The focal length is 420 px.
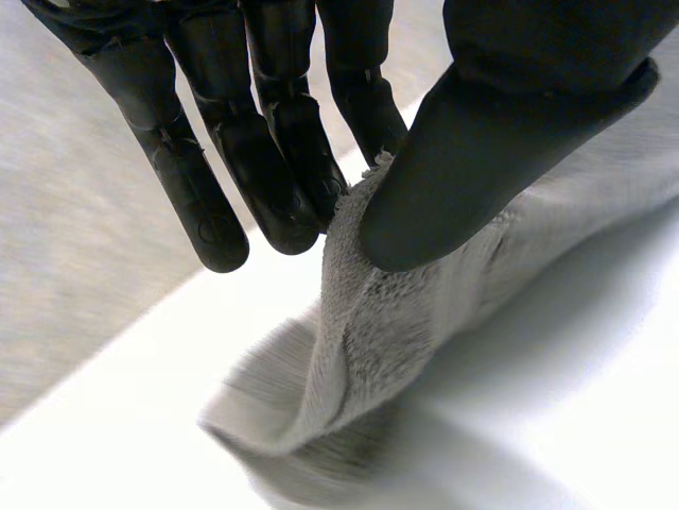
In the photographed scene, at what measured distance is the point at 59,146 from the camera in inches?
22.61

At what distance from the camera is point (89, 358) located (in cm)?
61.2

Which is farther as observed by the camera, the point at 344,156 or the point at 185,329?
the point at 344,156

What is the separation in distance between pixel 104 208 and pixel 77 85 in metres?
0.17

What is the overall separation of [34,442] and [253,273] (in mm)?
306

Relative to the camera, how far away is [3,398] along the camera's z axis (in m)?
0.56

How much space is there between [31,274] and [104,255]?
0.304 feet

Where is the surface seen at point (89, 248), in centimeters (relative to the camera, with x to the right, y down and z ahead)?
(-36.6, -1.5, 60.3)

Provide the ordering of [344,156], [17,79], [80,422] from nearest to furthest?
[80,422] → [17,79] → [344,156]

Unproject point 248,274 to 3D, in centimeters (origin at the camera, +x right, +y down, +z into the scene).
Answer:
(-12.1, 2.1, 55.0)

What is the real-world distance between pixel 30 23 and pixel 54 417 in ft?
1.67

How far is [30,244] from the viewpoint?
56.6cm

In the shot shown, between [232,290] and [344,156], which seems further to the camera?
[344,156]

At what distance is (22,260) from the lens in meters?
0.56

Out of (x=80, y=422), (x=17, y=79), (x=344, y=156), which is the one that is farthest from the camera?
(x=344, y=156)

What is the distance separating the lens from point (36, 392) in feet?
1.91

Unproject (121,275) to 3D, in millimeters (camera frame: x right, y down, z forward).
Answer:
(-332, 26, 628)

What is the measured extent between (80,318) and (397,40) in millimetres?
781

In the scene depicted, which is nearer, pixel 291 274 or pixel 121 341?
pixel 291 274

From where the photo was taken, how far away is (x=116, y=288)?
2.050ft

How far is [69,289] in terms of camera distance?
1.949ft

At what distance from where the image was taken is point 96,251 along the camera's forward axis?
0.61 meters

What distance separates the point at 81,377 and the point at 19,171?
29.0 centimetres
